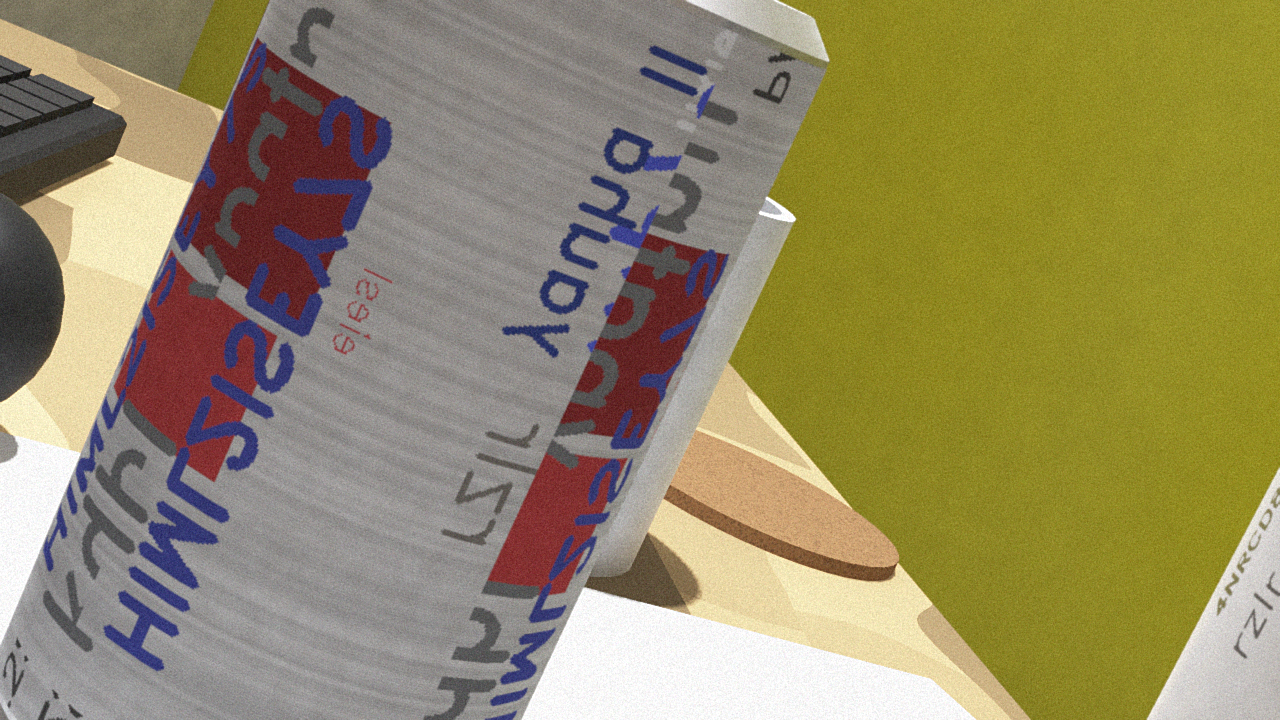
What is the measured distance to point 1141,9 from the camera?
3295 mm

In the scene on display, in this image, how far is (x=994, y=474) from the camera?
3.347 meters

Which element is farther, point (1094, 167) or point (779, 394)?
point (779, 394)

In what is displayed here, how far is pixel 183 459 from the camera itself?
25.8cm

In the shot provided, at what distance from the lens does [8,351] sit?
357mm

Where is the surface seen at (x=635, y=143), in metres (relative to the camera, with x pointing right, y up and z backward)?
(-0.001, 0.024, -0.248)

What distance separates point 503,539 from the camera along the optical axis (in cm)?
26.0

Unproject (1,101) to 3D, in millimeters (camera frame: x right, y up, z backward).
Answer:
(-161, 65, -559)

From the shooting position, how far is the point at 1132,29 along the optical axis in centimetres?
330.0

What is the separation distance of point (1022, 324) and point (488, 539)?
3148 millimetres

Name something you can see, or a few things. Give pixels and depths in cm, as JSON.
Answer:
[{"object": "coaster", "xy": [777, 511], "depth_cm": 56.9}]

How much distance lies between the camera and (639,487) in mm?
452

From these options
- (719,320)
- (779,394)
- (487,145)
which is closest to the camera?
(487,145)

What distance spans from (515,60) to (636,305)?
0.108ft

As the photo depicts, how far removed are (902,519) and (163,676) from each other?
321.4 centimetres

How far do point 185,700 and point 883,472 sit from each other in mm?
3237

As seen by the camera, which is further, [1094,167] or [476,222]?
[1094,167]

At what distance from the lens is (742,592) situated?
1.626 feet
